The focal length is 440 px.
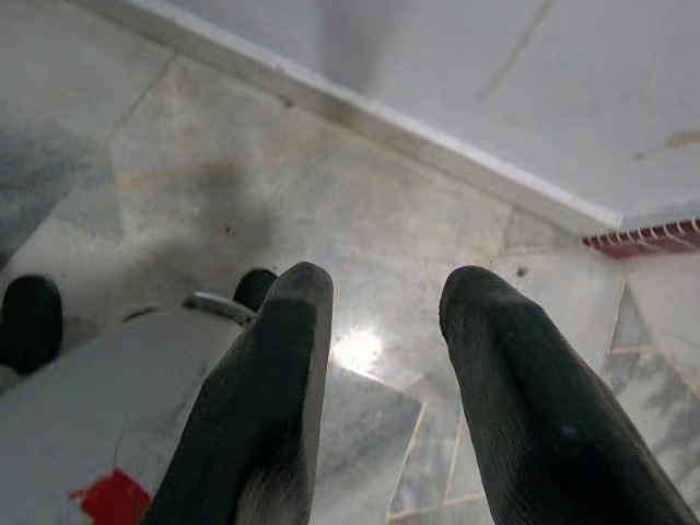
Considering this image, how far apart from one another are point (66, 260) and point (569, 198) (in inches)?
27.88

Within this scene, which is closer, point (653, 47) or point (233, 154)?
point (653, 47)

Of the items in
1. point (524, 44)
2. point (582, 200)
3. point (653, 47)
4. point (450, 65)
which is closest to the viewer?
point (653, 47)

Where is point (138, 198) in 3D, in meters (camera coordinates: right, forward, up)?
(-0.298, 0.642, 0.086)

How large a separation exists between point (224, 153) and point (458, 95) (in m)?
0.348

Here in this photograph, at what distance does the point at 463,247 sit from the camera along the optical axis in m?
0.677

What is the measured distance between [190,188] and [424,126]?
0.345 m

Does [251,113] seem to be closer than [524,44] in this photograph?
No

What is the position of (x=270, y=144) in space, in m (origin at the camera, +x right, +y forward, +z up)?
(-0.110, 0.663, 0.169)

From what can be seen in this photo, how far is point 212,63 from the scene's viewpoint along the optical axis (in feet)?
2.143

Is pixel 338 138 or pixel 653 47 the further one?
pixel 338 138

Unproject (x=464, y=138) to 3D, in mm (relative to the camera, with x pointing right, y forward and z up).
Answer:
(158, 580, 157)

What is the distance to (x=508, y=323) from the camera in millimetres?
71

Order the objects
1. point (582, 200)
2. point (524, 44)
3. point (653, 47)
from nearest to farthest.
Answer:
point (653, 47) → point (524, 44) → point (582, 200)

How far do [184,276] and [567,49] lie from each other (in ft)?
1.761

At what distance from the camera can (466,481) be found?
65.4 cm

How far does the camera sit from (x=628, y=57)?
343mm

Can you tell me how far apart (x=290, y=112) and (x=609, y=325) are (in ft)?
1.962

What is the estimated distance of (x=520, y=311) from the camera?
72 mm

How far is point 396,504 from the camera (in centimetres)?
64.3

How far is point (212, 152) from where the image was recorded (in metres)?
0.656

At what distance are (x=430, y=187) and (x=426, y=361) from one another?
0.263m

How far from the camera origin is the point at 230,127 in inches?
25.99
